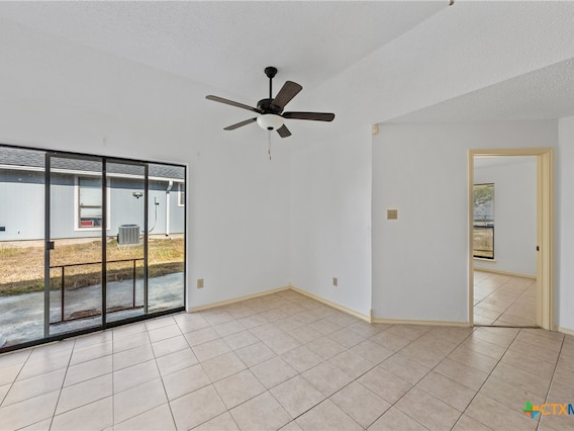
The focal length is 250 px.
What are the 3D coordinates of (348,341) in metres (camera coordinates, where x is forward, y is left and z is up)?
(2.71, -0.66, -1.36)

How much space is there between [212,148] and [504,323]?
175 inches

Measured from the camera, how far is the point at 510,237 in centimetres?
532

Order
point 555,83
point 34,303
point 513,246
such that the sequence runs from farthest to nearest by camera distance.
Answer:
point 513,246 > point 34,303 > point 555,83

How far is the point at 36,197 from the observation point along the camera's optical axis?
264cm

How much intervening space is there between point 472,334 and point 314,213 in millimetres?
2491

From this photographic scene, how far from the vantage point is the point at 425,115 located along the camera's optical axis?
2.84 meters

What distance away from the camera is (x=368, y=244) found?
326 centimetres

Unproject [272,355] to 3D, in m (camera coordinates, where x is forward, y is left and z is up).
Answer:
(2.43, 0.14, -1.37)

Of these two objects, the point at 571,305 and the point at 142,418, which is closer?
the point at 142,418

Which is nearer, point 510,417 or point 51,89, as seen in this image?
point 510,417

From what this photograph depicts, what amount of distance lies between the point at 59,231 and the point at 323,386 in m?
3.14

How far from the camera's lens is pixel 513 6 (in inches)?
69.5

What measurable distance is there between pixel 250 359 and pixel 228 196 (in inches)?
90.2

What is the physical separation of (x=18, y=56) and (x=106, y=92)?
2.09 ft

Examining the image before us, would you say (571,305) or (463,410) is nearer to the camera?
(463,410)

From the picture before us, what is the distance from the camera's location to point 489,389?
1.95m

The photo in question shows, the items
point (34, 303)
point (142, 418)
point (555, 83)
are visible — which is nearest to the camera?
point (142, 418)

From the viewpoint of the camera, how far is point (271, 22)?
1.91m

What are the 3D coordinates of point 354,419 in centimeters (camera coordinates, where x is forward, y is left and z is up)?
(168, -45, -137)

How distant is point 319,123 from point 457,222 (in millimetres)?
2155

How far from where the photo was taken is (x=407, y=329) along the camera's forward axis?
2973mm

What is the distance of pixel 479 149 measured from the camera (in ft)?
9.90
